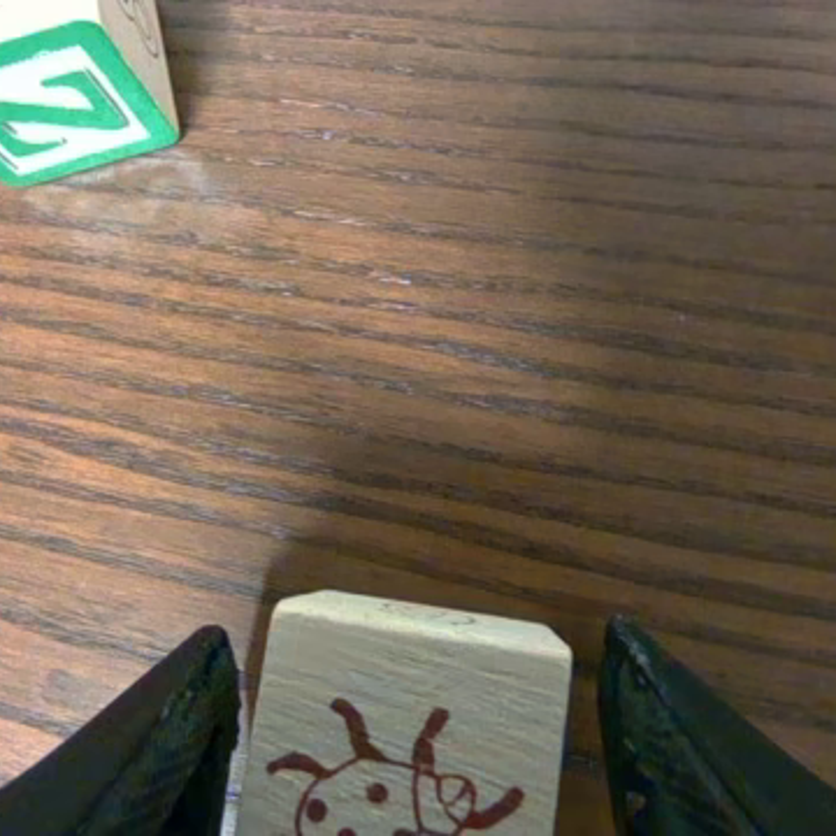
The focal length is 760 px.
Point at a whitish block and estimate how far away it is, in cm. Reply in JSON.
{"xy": [407, 732], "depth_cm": 7.2}
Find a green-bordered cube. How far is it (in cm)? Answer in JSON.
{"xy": [31, 77], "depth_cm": 10.0}
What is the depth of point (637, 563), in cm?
10.4
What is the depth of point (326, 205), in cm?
11.9
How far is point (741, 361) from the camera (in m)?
0.11
